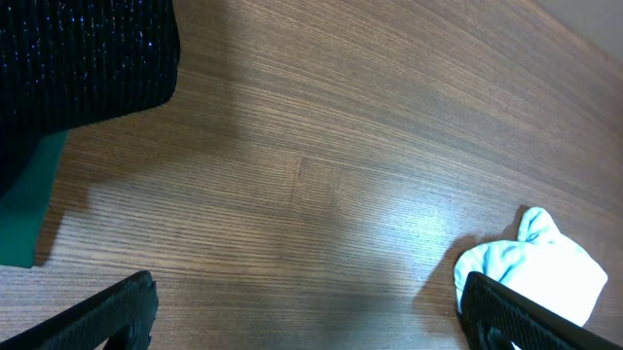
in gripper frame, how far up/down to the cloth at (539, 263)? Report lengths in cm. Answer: Down by 15.6 centimeters
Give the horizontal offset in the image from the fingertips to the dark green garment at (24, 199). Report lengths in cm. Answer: Left by 15.1 centimeters
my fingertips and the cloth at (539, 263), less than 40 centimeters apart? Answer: Yes
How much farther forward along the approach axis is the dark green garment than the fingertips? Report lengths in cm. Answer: 7.2 centimeters
